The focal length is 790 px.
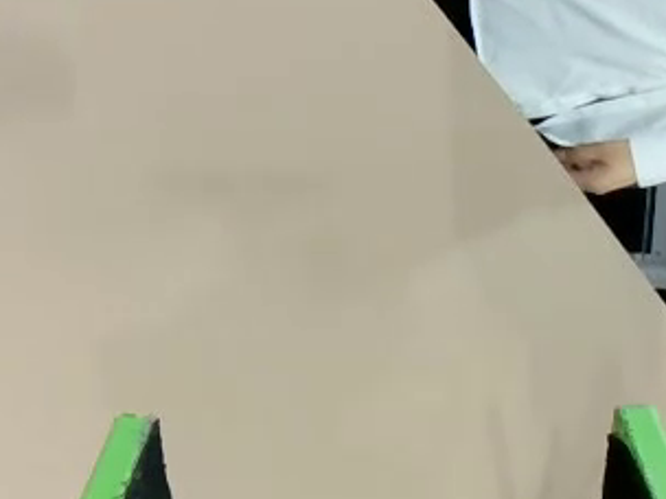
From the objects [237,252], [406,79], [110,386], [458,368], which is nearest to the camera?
[110,386]

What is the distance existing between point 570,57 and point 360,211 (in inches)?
13.42

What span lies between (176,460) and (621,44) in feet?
1.735

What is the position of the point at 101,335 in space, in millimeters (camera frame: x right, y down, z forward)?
(-96, 36, 320)

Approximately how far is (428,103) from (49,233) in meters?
0.304

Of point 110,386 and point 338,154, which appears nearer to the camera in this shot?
point 110,386

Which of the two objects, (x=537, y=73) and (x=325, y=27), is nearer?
(x=325, y=27)

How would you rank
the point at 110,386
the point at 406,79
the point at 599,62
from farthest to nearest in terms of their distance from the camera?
the point at 599,62 > the point at 406,79 > the point at 110,386

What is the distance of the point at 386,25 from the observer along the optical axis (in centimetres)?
49.3

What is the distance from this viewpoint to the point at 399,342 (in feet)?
1.635

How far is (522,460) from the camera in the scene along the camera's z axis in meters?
0.647

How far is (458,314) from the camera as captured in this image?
558 millimetres

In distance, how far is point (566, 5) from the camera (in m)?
0.665

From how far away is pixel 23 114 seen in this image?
0.291 metres

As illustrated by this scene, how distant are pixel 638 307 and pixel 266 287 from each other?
673 millimetres

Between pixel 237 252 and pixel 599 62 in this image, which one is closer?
pixel 237 252

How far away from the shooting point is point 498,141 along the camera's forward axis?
616 millimetres

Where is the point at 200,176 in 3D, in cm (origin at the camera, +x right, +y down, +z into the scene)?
(-6.2, -3.4, 36.6)

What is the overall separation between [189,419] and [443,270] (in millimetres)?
244

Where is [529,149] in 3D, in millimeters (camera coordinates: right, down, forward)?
(169, -85, 668)

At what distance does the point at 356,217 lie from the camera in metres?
0.464

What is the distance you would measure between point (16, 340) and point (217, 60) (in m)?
0.167

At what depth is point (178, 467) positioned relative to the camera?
0.350m
